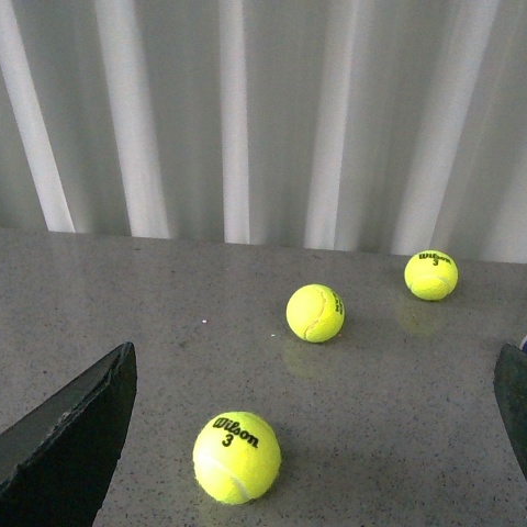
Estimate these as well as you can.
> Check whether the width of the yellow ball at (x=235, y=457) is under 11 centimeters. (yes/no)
yes
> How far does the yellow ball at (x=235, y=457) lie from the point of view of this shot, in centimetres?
32.0 centimeters
